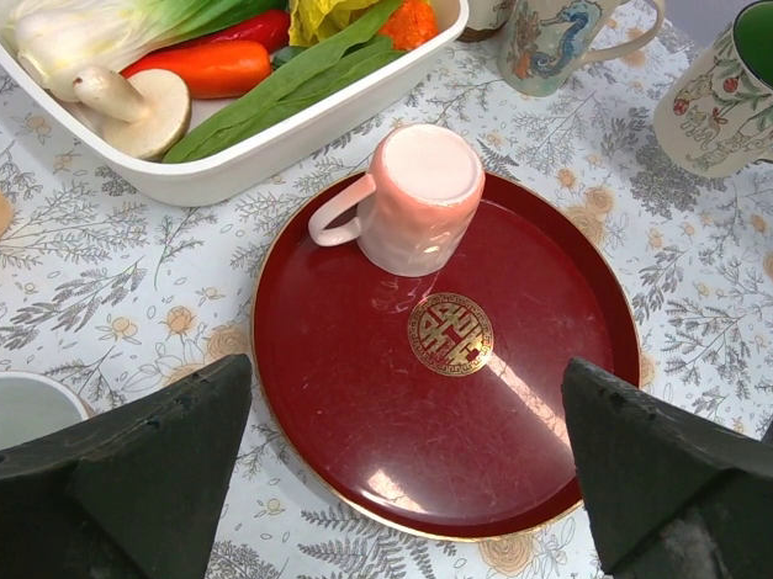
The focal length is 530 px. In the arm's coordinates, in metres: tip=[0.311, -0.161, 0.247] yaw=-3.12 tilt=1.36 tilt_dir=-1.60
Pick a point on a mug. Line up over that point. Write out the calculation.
Mug: pixel (413, 196)
Where the gripper would land: (335, 483)
Error right in the picture ≈ 0.035 m
Error up in the picture ≈ 0.173 m
Picture right, in the arm's axes = (cos(yaw), sin(yaw)) = (cos(-3.12), sin(-3.12)) = (-1.000, -0.022)
Picture up, in the arm's axes = (-sin(yaw), cos(yaw)) = (0.022, -1.000)
Move = error right · picture right + error up · picture up = 0.035 · (-1.000, -0.022) + 0.173 · (0.022, -1.000) = (-0.031, -0.174) m
Target = tip + move = (0.311, -0.161) + (-0.031, -0.174) = (0.280, -0.335) m
Length of the move = √((-0.031)² + (-0.174)²) = 0.177 m
Lined up to begin with (within 0.02 m)? 0.177 ≥ 0.02, so no
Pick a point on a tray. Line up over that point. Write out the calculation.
Tray: pixel (428, 434)
Where the gripper would land: (335, 483)
Error right in the picture ≈ 0.065 m
Error up in the picture ≈ 0.039 m
Picture right, in the arm's axes = (cos(yaw), sin(yaw)) = (cos(-3.12), sin(-3.12)) = (-1.000, -0.022)
Picture up, in the arm's axes = (-sin(yaw), cos(yaw)) = (0.022, -1.000)
Move = error right · picture right + error up · picture up = 0.065 · (-1.000, -0.022) + 0.039 · (0.022, -1.000) = (-0.064, -0.040) m
Target = tip + move = (0.311, -0.161) + (-0.064, -0.040) = (0.247, -0.201) m
Length of the move = √((-0.064)² + (-0.040)²) = 0.075 m
Lined up to begin with (within 0.02 m)? 0.075 ≥ 0.02, so no
